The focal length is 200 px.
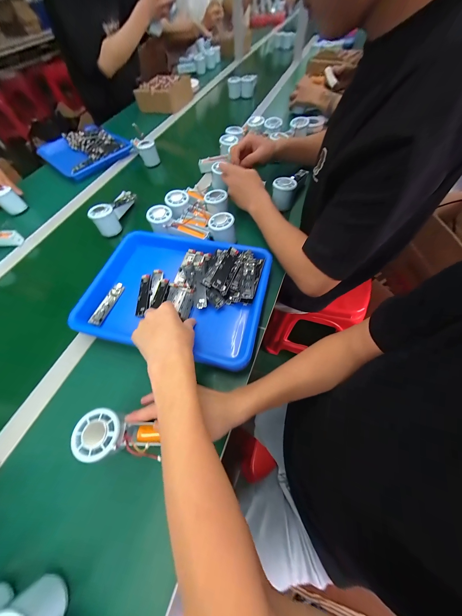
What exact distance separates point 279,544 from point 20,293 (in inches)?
35.41

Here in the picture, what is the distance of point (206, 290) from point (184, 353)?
0.517 ft

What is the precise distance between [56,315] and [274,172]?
34.77 inches

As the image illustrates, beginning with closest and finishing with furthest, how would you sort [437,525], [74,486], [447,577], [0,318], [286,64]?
[447,577]
[437,525]
[74,486]
[0,318]
[286,64]

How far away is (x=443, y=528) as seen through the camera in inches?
9.65

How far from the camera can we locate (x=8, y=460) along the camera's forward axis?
31.1 centimetres

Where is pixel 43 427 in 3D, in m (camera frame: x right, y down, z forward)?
(-0.314, 0.201, 0.341)

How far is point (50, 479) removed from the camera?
0.32 m

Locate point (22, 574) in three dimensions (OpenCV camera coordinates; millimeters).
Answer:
(-253, 324, 247)

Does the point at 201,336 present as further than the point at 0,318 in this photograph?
No

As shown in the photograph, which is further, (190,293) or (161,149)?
(161,149)

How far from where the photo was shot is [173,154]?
4.602 feet

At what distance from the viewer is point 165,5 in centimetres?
80.9

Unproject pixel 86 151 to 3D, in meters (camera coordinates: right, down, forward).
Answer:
(-0.542, -0.585, 0.761)

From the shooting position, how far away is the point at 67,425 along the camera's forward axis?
0.35 m

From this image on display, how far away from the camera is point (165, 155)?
4.636 ft

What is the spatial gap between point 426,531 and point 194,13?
2431mm

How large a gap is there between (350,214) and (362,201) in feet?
0.06

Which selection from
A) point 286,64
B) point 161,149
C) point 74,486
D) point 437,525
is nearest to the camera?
point 437,525

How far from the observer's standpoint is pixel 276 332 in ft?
3.39

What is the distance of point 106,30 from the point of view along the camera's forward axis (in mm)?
1012

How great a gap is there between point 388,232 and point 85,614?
1.967 ft

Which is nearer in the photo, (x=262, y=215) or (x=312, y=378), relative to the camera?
(x=312, y=378)
